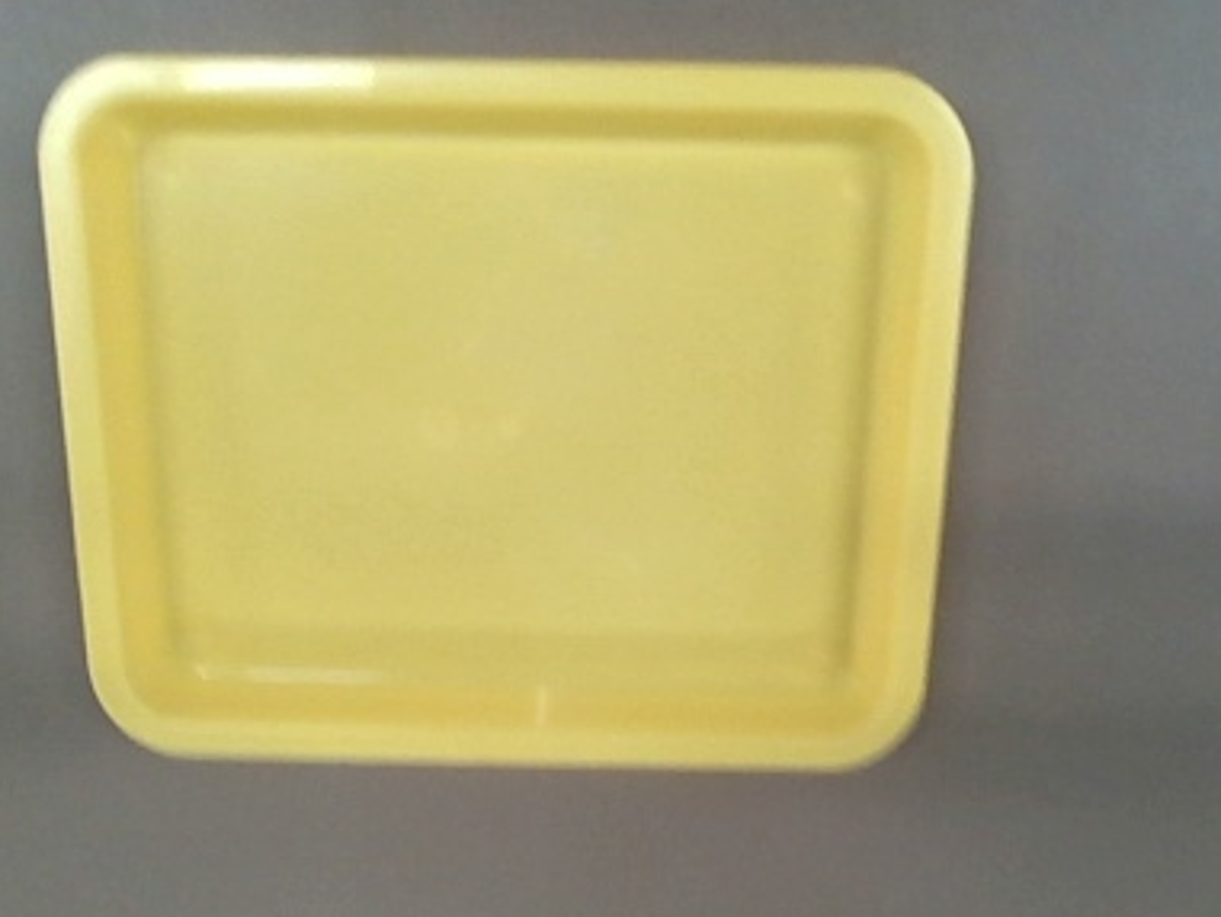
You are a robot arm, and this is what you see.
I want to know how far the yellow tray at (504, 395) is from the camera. It's roughly 49 centimeters from the lens.
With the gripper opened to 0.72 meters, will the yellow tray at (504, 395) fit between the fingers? Yes.
